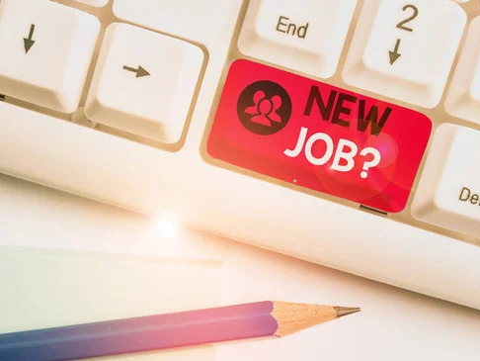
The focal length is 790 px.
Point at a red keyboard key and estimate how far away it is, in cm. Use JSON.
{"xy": [318, 135], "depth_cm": 14.0}
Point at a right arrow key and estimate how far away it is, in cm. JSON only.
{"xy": [144, 83], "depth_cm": 13.5}
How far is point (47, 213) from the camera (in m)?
0.150
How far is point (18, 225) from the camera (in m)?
0.149
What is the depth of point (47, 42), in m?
0.134
